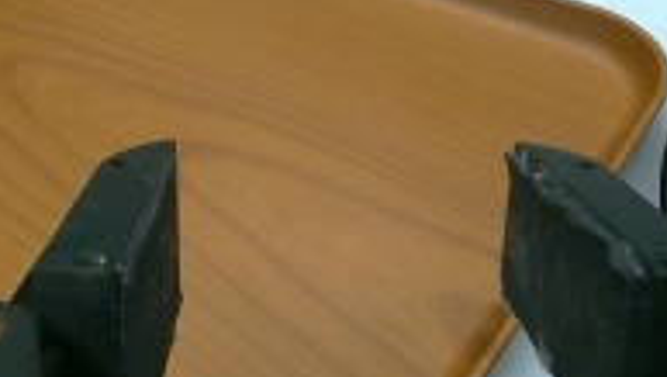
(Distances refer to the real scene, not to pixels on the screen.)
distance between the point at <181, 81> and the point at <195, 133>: 29 mm
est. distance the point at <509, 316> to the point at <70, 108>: 156 mm
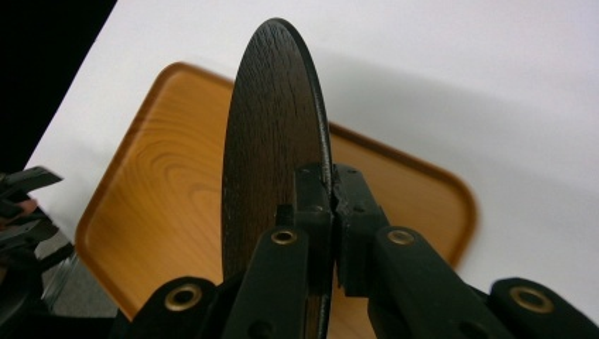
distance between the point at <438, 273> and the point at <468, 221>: 186 mm
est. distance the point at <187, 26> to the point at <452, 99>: 336 mm
